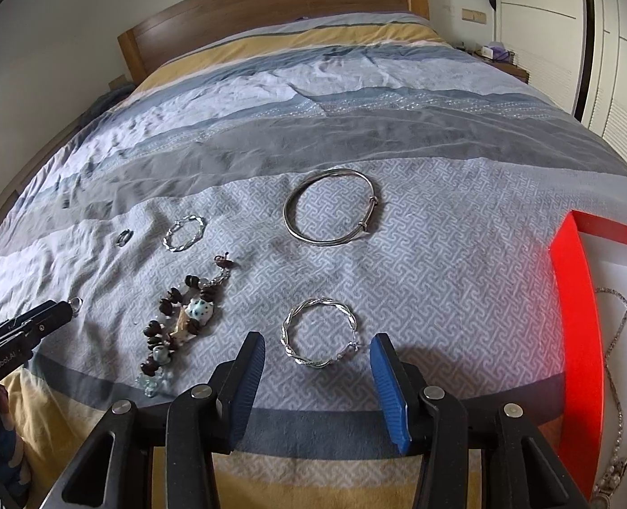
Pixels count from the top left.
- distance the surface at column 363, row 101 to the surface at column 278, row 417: 0.374m
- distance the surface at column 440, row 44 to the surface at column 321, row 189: 1.068m
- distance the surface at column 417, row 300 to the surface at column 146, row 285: 0.188m
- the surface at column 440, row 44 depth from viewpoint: 0.761m
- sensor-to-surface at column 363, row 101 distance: 0.337m
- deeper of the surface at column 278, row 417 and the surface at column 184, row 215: The surface at column 184, row 215
